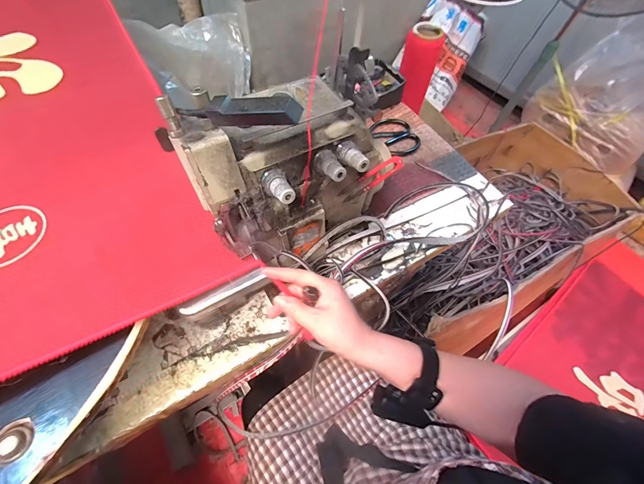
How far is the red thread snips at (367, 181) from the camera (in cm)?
42.2
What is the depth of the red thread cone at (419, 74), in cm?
81.5
